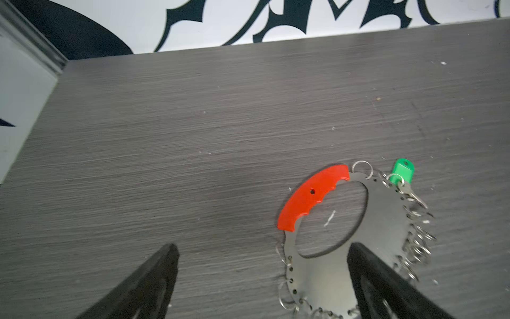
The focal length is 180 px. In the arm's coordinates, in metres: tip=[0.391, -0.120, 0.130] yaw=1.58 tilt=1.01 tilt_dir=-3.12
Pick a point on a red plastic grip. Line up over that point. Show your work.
Red plastic grip: pixel (309, 195)
Going straight down, the gripper lands at: (261, 260)
Error right in the image: about 0.059 m
Error up in the image: about 0.065 m
Image right, in the arm's axes = (cos(yaw), sin(yaw)) = (cos(1.58), sin(1.58)) = (-0.009, 1.000)
Image up, in the arm's axes = (-sin(yaw), cos(yaw)) = (-1.000, -0.009)
Move = error right * image right + error up * image up = 0.059 * (-0.009, 1.000) + 0.065 * (-1.000, -0.009) = (-0.066, 0.058) m
New position = tip + move = (0.391, -0.120) + (-0.066, 0.058) = (0.325, -0.062) m
Distance to move = sqrt((-0.066)^2 + 0.058^2) = 0.088 m
Already lined up (within 0.02 m)? 0.088 >= 0.02, so no
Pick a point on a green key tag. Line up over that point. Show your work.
Green key tag: pixel (404, 167)
Going straight down, the gripper lands at: (261, 260)
Error right in the image: about 0.189 m
Error up in the image: about 0.099 m
Image right, in the arm's axes = (cos(yaw), sin(yaw)) = (cos(1.58), sin(1.58)) = (-0.009, 1.000)
Image up, in the arm's axes = (-sin(yaw), cos(yaw)) = (-1.000, -0.009)
Move = error right * image right + error up * image up = 0.189 * (-0.009, 1.000) + 0.099 * (-1.000, -0.009) = (-0.101, 0.188) m
New position = tip + move = (0.391, -0.120) + (-0.101, 0.188) = (0.290, 0.068) m
Distance to move = sqrt((-0.101)^2 + 0.188^2) = 0.213 m
Already lined up (within 0.02 m)? 0.213 >= 0.02, so no
